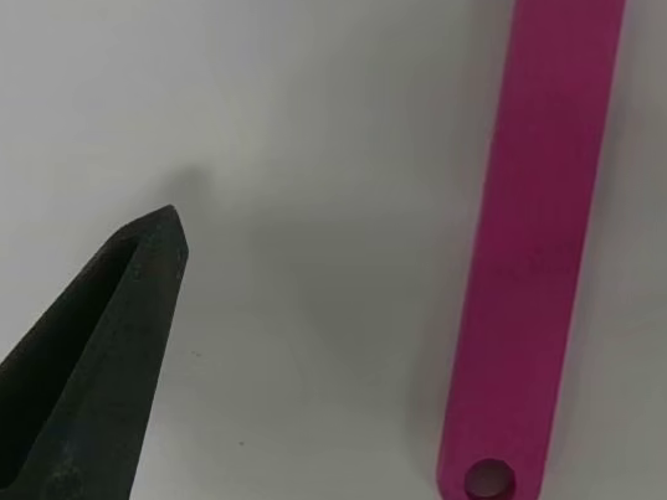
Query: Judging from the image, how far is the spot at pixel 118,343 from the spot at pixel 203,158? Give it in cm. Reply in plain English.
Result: Roughly 5.5 cm.
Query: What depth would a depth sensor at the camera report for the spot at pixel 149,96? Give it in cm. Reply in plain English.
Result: 14.7 cm from the camera.
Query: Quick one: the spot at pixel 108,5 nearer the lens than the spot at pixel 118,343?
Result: Nope
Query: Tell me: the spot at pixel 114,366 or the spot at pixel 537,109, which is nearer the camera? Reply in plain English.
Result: It's the spot at pixel 114,366.
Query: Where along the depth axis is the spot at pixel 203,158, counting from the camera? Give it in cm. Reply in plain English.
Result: That's 14.6 cm.
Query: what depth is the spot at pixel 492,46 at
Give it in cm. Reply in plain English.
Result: Roughly 13.8 cm from the viewpoint.
